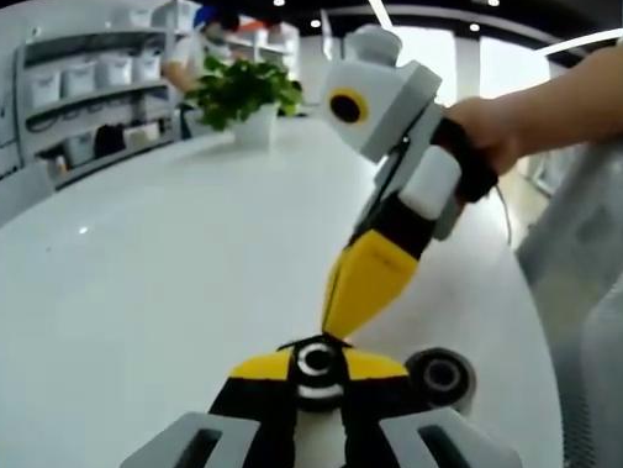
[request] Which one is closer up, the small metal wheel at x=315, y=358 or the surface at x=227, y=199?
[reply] the small metal wheel at x=315, y=358
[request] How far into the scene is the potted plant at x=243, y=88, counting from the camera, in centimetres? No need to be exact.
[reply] 63 centimetres
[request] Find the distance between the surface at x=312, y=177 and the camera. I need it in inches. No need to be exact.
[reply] 18 inches
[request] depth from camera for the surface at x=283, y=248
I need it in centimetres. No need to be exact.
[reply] 25 centimetres
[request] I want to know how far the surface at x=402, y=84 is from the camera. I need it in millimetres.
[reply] 129 millimetres
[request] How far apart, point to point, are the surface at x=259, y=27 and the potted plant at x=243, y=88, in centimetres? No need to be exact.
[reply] 356 centimetres
